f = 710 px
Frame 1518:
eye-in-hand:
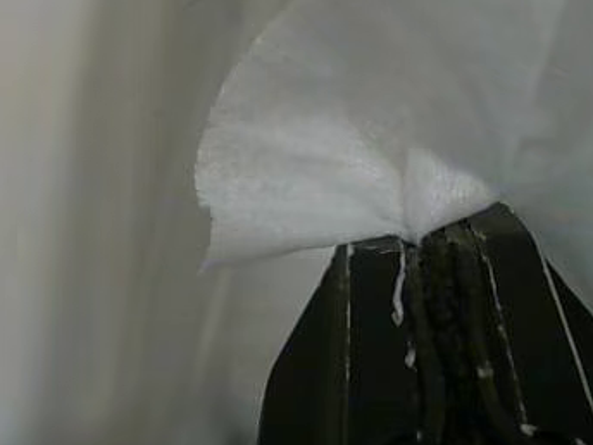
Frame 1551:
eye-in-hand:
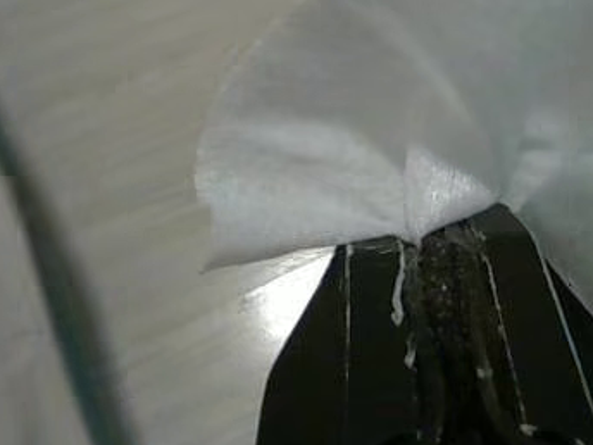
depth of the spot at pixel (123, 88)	829mm.
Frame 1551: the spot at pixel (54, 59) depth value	835mm.
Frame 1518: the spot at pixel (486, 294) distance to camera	71mm.
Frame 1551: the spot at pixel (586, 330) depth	67mm.
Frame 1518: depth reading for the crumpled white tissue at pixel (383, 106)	88mm.
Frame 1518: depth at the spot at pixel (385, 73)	90mm.
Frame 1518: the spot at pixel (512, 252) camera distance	76mm.
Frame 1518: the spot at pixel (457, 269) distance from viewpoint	75mm.
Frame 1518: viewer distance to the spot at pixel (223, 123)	96mm.
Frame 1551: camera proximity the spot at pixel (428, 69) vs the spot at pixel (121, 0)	The spot at pixel (428, 69).
